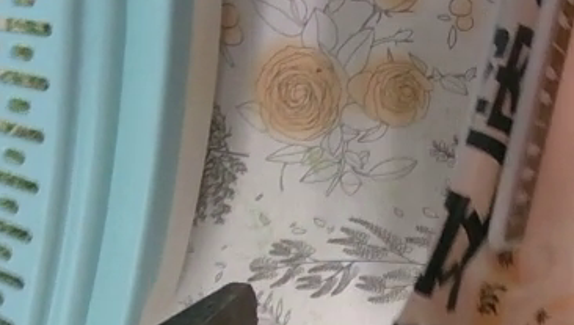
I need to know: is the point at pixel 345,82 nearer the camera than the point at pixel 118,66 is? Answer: No.
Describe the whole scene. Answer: A pale surface printed with orange roses and grey leafy sprigs fills the middle of the view. A light blue slotted plastic item runs down the left side, and on the right is a pinkish item with bold black markings beside a translucent strip. A dark shape pokes in at the bottom edge.
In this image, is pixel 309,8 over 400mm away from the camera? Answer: No.
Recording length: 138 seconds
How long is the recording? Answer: The recording is 138 seconds long.
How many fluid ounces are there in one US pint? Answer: There are 16 US fluid ounces in one US pint.
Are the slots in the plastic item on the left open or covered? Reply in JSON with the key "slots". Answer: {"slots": "open"}
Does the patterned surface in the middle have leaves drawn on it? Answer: Yes, there are leaves drawn on the patterned surface.
